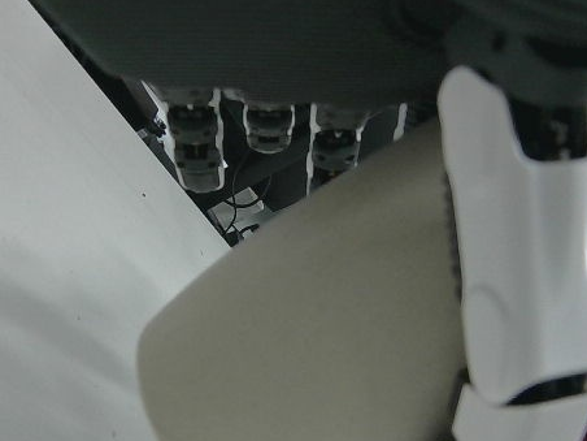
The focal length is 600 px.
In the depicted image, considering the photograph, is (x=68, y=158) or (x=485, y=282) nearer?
(x=485, y=282)

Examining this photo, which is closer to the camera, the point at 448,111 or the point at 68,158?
the point at 448,111

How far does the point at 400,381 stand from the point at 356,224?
0.098 feet

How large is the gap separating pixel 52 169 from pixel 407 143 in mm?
331

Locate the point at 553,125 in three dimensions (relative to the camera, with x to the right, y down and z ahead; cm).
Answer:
(3.1, -1.1, 7.3)

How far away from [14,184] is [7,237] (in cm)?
4.5

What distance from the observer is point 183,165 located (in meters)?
0.189

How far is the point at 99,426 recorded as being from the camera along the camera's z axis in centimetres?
30.3

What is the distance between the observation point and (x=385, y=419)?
11.1 cm

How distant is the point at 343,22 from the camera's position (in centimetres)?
7.8

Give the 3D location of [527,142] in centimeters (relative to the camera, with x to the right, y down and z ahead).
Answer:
(2.8, -0.9, 7.4)

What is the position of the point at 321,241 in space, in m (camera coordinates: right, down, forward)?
(0.005, 0.004, 0.112)

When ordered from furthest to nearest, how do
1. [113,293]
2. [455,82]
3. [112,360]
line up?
[113,293]
[112,360]
[455,82]

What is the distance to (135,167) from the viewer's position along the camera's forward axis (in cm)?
55.5

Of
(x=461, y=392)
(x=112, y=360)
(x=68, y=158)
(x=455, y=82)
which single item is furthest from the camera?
(x=68, y=158)

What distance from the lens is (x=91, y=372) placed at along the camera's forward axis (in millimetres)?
320

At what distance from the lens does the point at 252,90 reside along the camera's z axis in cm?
9.0

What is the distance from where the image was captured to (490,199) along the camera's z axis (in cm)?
7.8

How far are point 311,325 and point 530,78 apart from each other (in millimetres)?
60

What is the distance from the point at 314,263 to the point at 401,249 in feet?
0.053

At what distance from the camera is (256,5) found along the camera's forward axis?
0.076 metres

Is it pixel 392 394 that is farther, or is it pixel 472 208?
pixel 392 394
